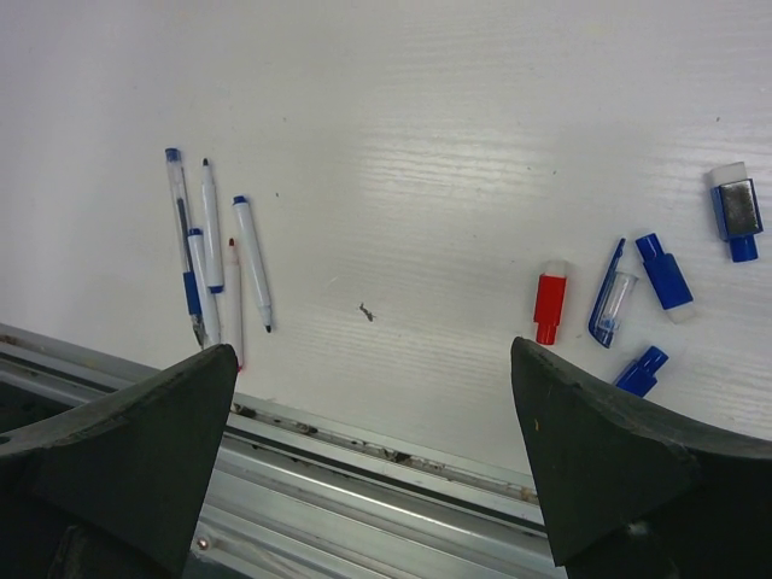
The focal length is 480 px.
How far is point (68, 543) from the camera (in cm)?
7.2
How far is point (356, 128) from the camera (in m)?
0.266
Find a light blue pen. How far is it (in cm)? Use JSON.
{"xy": [173, 153], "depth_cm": 31.6}
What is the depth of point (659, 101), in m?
0.207
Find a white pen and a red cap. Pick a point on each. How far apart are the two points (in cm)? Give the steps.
White pen: at (247, 235), depth ≈ 29.9 cm
Red cap: at (550, 292), depth ≈ 22.2 cm
Offset in the image plane ≈ 16.8 cm
Depth offset = 29.9 − 22.2 = 7.7 cm
Distance = √(offset in the image plane² + depth offset²) = √(16.8² + 7.7²) = 18.5 cm
